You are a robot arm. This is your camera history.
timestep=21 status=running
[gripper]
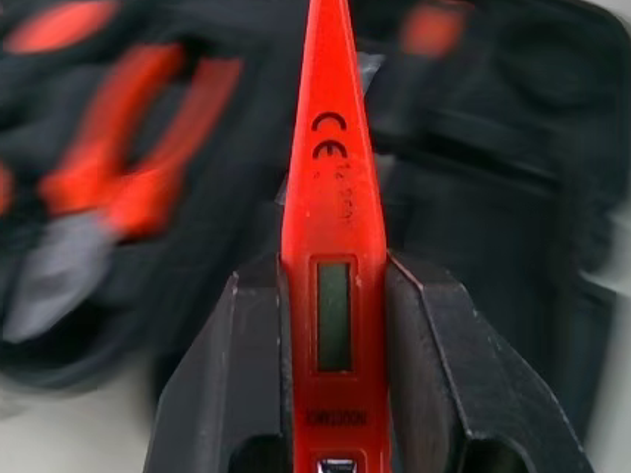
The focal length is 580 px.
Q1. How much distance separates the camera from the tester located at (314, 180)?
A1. 93 mm

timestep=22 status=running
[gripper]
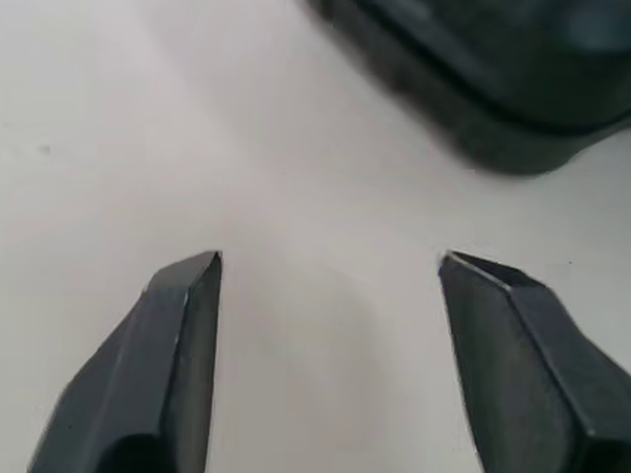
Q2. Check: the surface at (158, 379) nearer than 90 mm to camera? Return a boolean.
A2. true

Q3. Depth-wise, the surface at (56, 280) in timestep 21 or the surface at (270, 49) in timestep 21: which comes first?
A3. the surface at (56, 280) in timestep 21

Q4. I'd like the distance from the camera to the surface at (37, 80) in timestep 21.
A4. 232 mm

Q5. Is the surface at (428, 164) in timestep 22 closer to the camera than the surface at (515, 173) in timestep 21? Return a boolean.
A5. true

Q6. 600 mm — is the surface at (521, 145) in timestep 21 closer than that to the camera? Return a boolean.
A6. true

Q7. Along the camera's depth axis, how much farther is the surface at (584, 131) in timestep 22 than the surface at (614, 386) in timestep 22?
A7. 117 mm

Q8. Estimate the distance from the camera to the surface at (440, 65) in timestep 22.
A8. 191 mm

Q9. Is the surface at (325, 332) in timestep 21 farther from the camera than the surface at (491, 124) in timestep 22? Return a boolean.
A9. false

